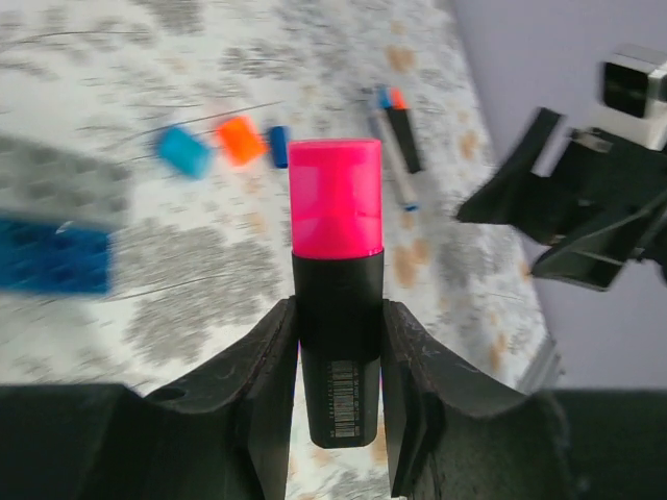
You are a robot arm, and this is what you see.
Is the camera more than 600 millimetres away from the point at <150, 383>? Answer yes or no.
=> no
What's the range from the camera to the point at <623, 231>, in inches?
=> 11.9
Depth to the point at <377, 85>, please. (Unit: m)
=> 0.506
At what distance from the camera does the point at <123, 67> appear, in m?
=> 0.282
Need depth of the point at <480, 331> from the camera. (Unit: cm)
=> 57.4
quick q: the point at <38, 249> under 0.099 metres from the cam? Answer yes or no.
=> no
